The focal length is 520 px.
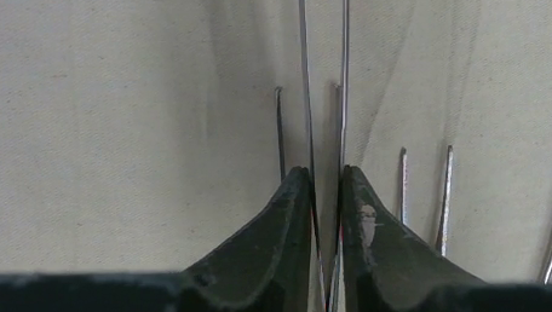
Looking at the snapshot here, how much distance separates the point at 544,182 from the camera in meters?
0.161

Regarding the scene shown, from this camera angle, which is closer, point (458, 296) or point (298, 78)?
point (458, 296)

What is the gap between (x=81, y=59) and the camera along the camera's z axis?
0.141 metres

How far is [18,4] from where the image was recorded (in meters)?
0.136

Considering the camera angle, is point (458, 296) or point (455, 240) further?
point (455, 240)

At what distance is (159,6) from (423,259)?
95mm

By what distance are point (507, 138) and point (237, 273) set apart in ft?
0.366

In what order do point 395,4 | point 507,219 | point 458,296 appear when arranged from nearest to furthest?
point 458,296 < point 395,4 < point 507,219

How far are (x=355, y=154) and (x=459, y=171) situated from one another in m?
0.034

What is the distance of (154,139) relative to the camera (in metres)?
0.150

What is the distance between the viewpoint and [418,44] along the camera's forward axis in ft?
0.473

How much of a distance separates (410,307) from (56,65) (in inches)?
4.94

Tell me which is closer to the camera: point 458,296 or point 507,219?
point 458,296

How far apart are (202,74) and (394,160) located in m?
0.061

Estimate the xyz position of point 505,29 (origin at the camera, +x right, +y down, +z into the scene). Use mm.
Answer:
(67, -37, 144)

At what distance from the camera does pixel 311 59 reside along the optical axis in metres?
0.144

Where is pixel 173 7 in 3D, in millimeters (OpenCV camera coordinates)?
(-26, -39, 138)

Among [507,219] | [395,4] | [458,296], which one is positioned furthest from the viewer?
[507,219]

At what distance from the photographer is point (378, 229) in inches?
3.77

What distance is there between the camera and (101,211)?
156 millimetres

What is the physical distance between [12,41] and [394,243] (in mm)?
110

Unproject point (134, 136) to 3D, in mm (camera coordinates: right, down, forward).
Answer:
(-38, -6, 149)

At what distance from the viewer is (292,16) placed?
14.0 cm
